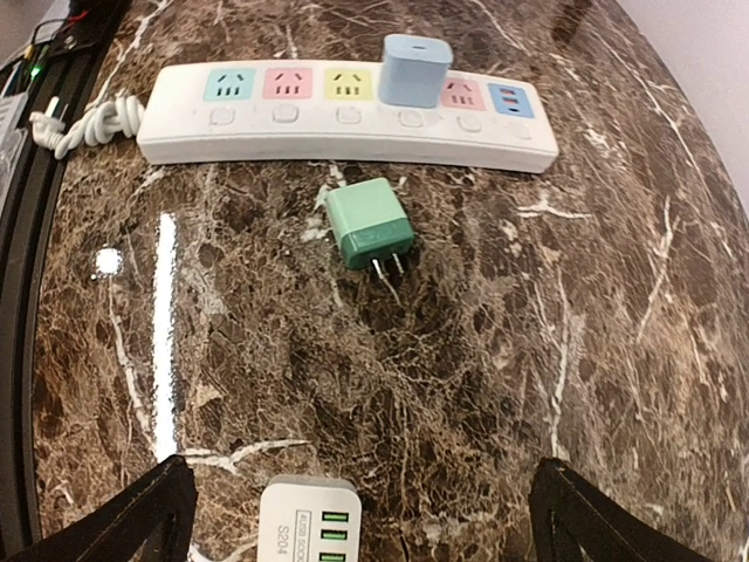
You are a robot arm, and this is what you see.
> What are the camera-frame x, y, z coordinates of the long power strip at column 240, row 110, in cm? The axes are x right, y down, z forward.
(-8.1, -11.3, 24.1)
